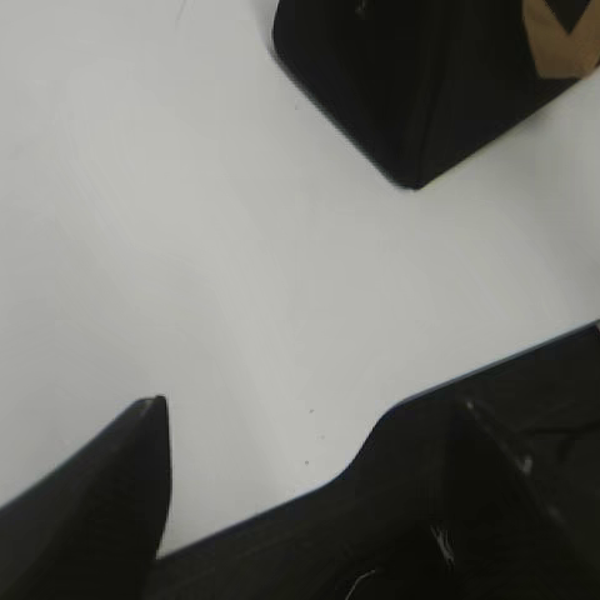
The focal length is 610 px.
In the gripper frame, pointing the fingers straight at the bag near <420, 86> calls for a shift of 6.1 centimeters right and 5.1 centimeters up.
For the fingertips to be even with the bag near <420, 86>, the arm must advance 23.5 centimeters.
